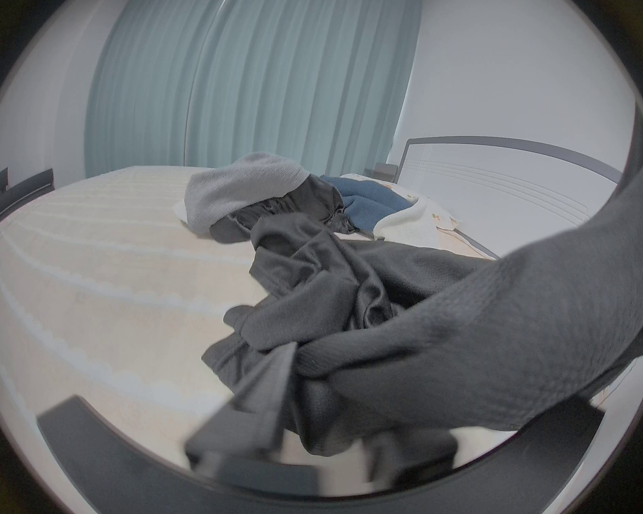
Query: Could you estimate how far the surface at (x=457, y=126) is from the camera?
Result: approximately 61.5 centimetres
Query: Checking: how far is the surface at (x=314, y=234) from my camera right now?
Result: approximately 19.4 centimetres
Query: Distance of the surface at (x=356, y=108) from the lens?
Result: approximately 114.0 centimetres
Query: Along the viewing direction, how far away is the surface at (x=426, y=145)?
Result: approximately 83.2 centimetres
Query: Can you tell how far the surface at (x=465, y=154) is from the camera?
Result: approximately 58.2 centimetres
